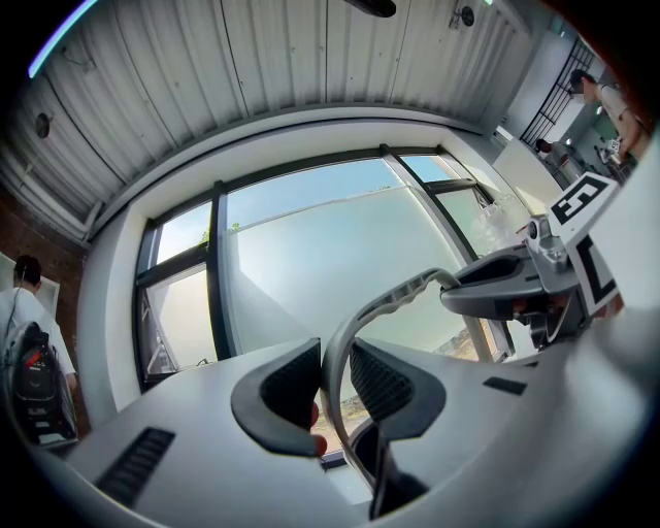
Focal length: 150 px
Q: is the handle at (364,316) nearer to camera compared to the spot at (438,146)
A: Yes.
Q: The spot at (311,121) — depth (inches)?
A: About 42.0 inches.
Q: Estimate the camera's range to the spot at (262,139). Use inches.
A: About 38.8 inches.
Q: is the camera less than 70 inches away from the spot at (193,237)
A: Yes.
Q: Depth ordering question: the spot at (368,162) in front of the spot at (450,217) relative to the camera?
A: No.
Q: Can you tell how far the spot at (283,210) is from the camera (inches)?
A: About 44.6 inches.
